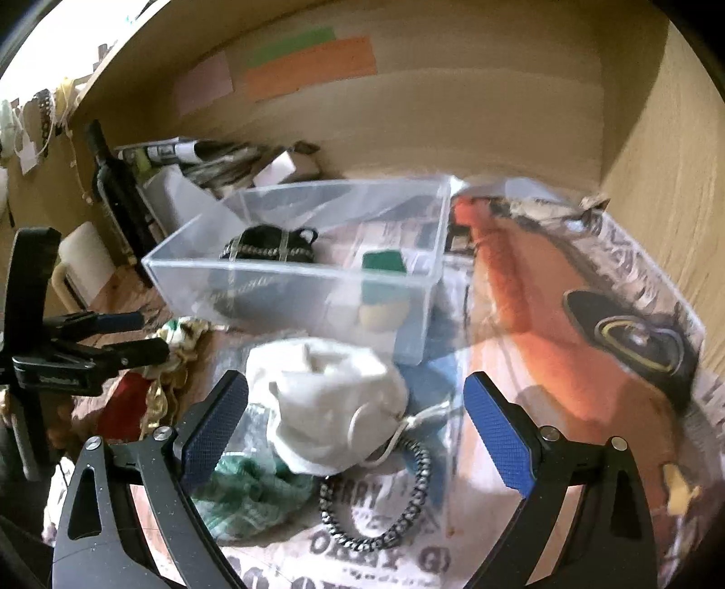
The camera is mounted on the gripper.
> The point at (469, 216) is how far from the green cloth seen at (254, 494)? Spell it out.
Thirty-six centimetres.
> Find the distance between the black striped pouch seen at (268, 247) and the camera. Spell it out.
Twenty-six centimetres.
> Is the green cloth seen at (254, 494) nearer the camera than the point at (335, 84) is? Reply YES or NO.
YES.
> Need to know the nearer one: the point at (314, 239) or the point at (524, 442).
The point at (524, 442).
